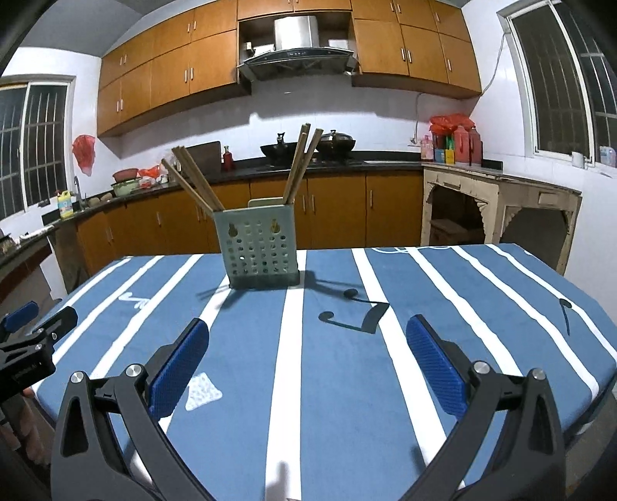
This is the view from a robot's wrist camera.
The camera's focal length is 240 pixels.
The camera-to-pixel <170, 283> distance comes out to seventeen inches.
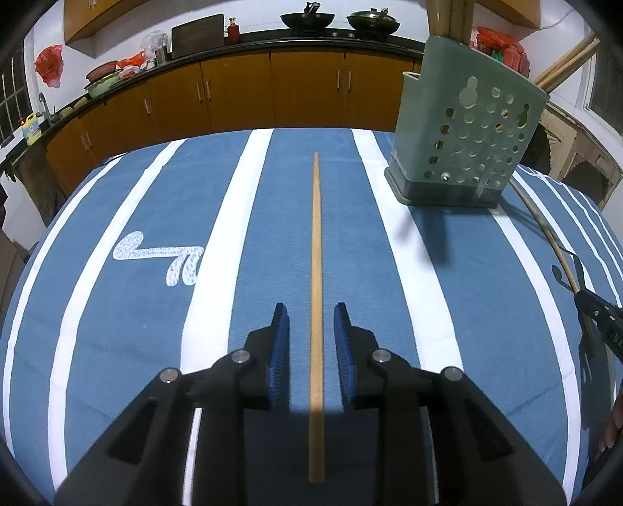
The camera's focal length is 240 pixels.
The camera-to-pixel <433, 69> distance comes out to four inches.
